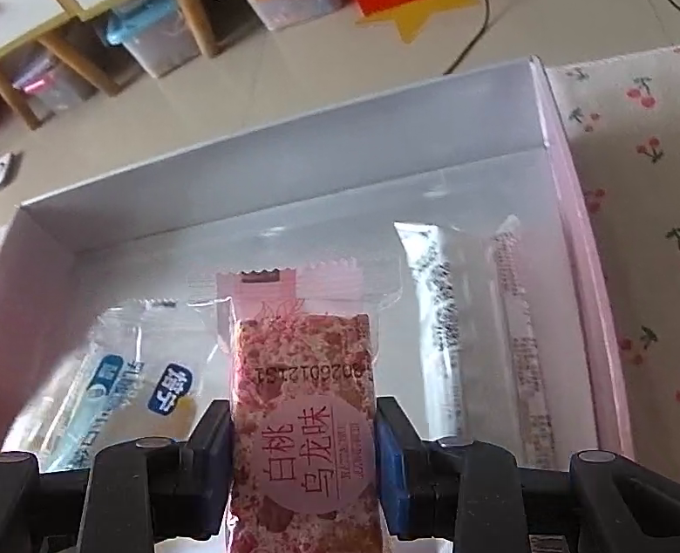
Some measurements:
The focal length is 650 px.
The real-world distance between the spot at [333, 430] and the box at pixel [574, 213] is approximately 11 cm.
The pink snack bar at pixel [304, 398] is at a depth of 12 cm.
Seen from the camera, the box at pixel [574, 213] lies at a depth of 19 cm.
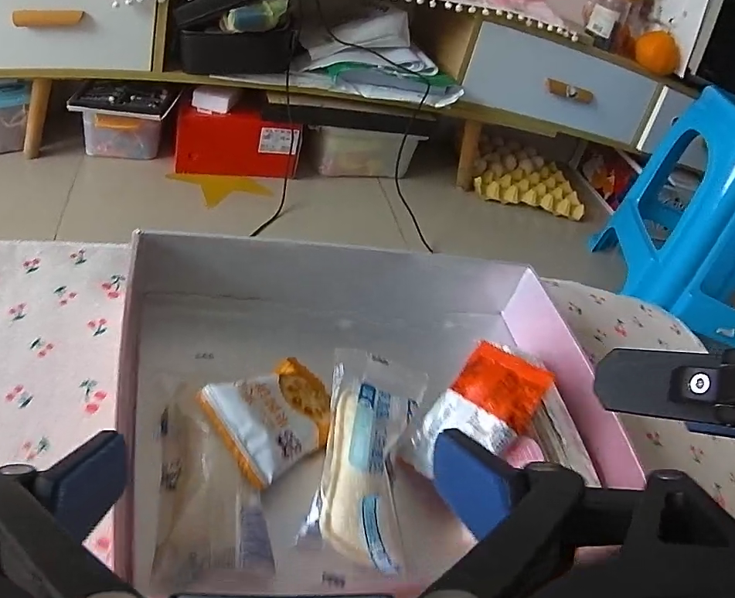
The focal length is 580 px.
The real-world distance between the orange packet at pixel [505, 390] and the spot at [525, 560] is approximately 21 cm.
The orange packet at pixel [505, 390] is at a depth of 27 cm.
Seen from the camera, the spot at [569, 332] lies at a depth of 34 cm.
